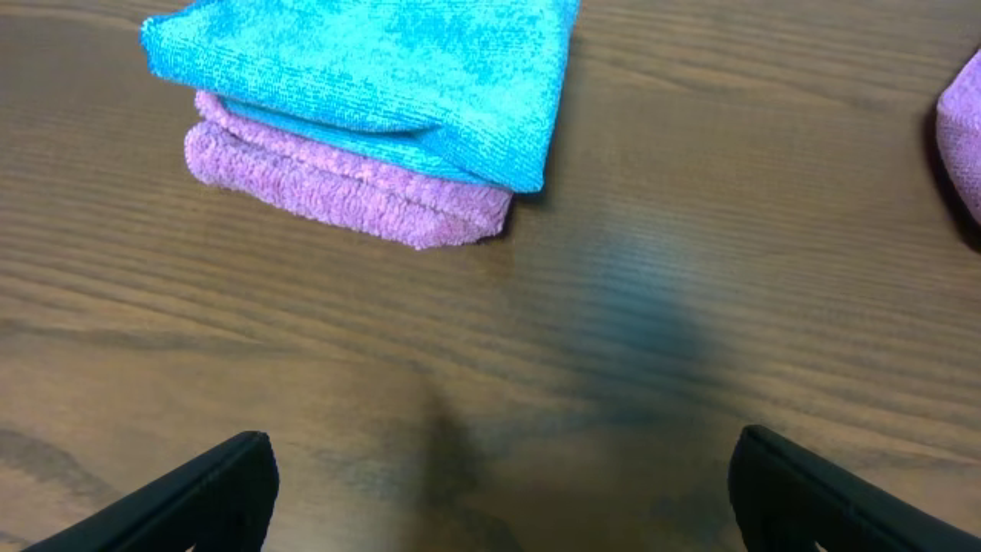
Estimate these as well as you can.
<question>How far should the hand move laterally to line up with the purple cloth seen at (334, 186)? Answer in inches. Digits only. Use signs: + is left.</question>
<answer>2.7</answer>
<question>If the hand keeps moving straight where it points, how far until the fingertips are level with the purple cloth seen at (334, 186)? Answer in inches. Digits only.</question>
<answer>5.5</answer>
